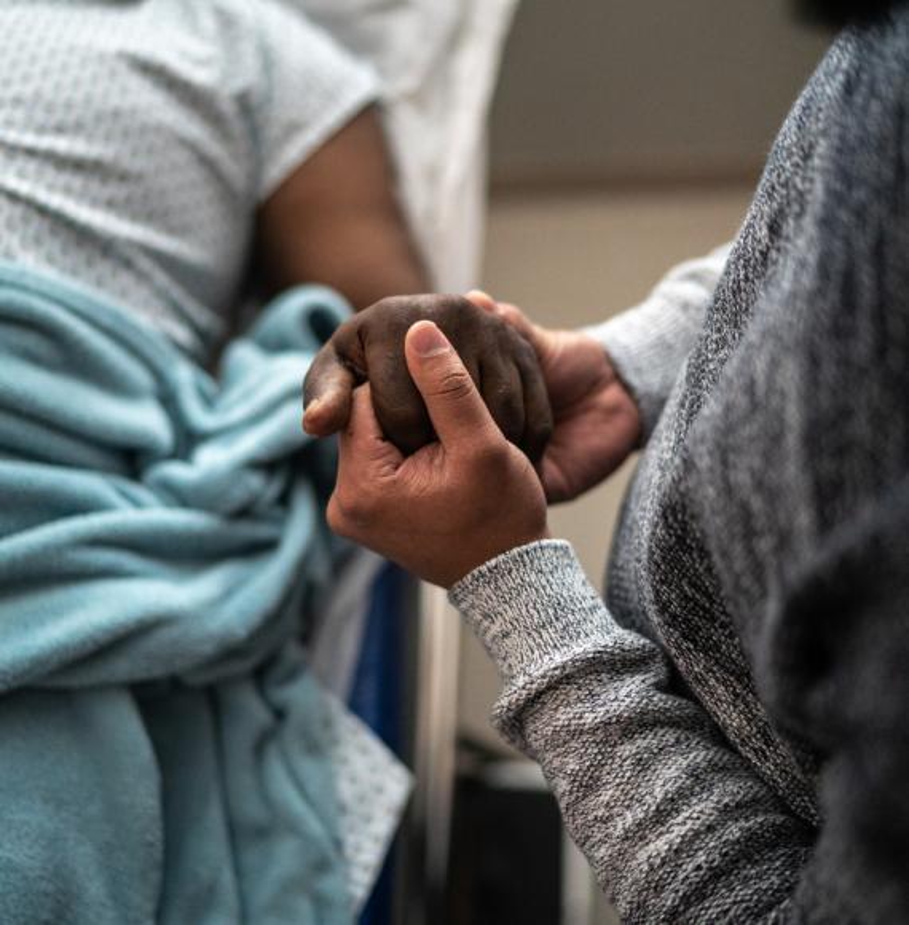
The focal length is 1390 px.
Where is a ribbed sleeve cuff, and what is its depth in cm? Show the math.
Position in the image: (531, 608)
Opposite edges: (448, 598), (608, 614)
Apparent size = sqrt((608 - 448)**2 + (614 - 598)**2) = 161 px
Real size ~ 8.5 cm
Depth = focal length * real size / apparent size = 1390 * 8.5 / 161 = 73.4 cm
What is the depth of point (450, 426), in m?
0.731
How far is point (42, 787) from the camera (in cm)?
84.9
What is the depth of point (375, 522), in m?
0.760
